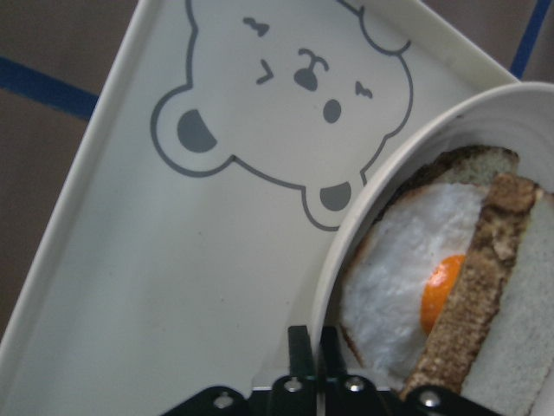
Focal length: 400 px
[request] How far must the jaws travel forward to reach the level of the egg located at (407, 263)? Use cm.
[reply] 0.9 centimetres forward.
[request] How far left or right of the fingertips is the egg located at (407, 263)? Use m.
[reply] It's 0.040 metres to the right.
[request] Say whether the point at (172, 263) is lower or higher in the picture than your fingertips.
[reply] The point at (172, 263) is higher in the picture.
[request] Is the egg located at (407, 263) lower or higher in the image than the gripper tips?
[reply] In the image, the egg located at (407, 263) appears higher than the gripper tips.
